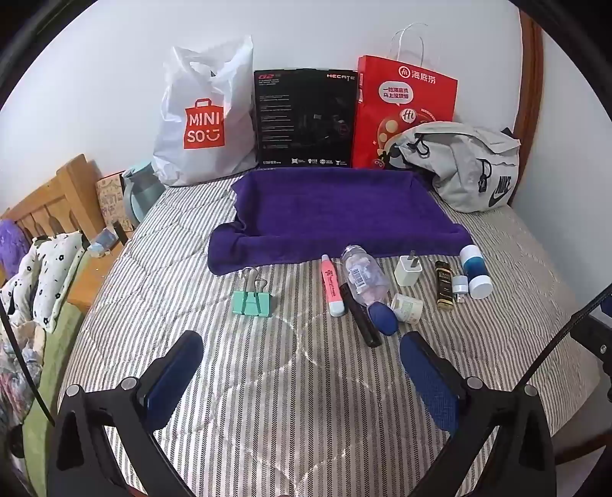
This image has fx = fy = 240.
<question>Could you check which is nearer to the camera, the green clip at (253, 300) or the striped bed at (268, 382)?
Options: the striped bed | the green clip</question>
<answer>the striped bed</answer>
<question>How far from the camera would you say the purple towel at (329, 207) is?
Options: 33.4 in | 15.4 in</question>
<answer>15.4 in</answer>
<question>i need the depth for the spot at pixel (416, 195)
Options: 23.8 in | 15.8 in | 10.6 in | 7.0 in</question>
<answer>15.8 in</answer>
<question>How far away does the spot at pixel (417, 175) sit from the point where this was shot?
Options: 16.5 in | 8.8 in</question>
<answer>16.5 in</answer>
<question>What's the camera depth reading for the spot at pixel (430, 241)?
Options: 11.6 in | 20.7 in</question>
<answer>11.6 in</answer>
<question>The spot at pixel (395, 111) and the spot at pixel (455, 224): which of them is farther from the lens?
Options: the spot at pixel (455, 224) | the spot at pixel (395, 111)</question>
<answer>the spot at pixel (395, 111)</answer>
